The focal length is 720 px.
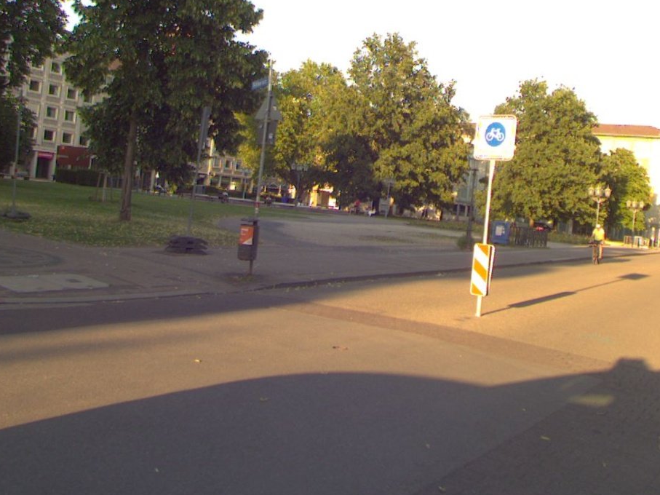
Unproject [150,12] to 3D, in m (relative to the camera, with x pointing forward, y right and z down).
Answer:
(18.67, -4.73, -5.98)

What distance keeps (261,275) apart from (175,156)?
6.25 meters

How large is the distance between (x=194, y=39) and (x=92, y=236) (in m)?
6.09

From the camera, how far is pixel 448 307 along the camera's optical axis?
12236 mm

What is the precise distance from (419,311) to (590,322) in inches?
124

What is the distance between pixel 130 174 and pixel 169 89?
8.29ft

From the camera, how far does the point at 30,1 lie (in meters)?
48.1

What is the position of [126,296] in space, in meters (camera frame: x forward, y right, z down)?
(10.06, -2.81, 0.64)

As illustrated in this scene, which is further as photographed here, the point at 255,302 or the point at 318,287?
the point at 318,287

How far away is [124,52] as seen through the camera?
16761mm

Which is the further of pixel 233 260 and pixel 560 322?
pixel 233 260

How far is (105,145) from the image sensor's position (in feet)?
65.7

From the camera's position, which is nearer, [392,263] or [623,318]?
[623,318]

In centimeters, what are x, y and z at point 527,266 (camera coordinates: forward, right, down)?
(2582, 709, 63)

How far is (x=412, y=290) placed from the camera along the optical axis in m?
14.5

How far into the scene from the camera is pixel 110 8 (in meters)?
17.0

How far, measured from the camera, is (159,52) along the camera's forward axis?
58.2 feet

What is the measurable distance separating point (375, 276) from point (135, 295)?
6799mm

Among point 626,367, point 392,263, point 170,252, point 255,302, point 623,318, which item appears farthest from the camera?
point 392,263

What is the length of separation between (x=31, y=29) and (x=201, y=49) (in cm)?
3538

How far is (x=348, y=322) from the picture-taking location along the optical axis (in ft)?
31.5

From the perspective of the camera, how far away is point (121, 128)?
20.0m

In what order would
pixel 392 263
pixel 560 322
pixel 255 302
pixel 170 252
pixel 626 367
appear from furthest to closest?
pixel 392 263 > pixel 170 252 > pixel 560 322 > pixel 255 302 > pixel 626 367
